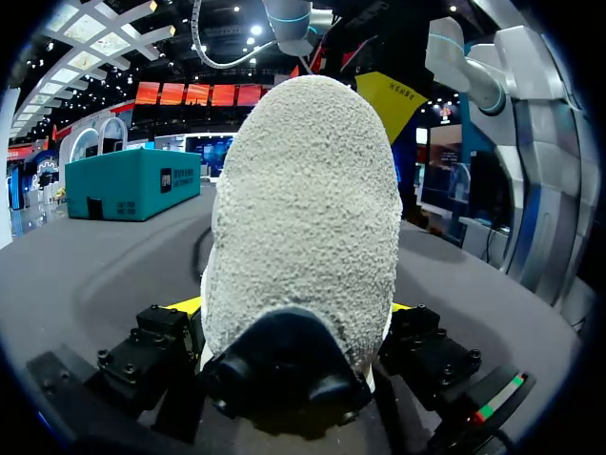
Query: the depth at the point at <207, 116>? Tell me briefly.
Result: Roughly 185.2 inches.
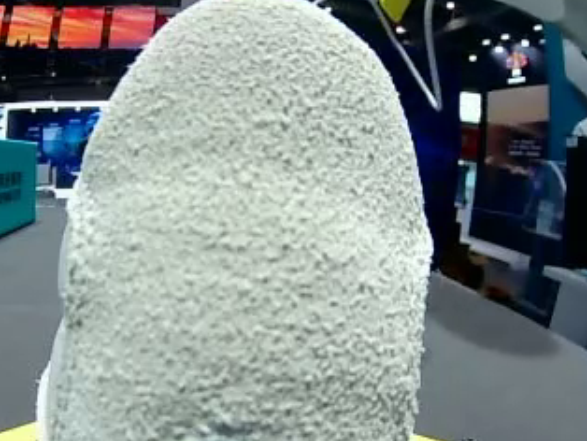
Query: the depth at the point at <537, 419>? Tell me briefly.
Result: Roughly 6.7 inches.
